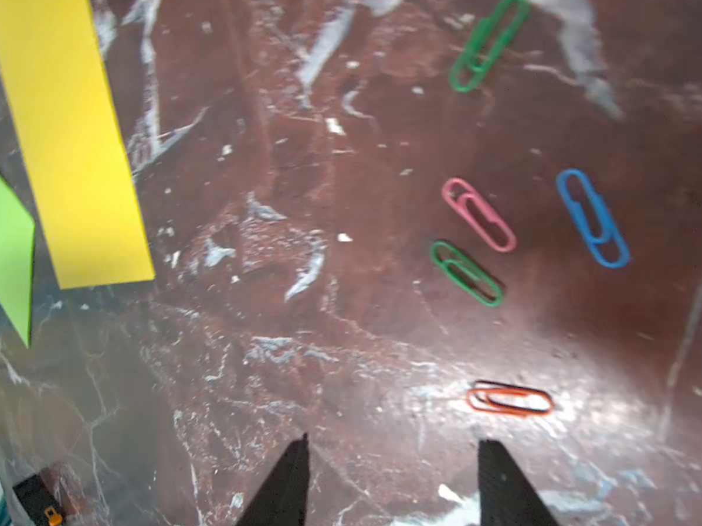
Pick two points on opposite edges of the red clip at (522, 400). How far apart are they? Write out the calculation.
Physical span ≈ 2.9 cm
Edges: (465, 393), (554, 405)
Span in pixels = √((554 - 465)² + (405 - 393)²) = 90 px
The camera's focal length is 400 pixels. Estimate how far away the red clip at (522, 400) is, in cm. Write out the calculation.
Depth = focal length × physical span / span in pixels = 400 × 2.9 / 90 = 12.9 cm
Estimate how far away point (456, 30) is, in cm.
12.1
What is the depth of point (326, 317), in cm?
17.1
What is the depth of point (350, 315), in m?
0.163
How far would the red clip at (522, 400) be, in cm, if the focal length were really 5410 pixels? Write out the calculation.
Depth = focal length × physical span / span in pixels = 5410 × 2.9 / 90 = 174.3 cm
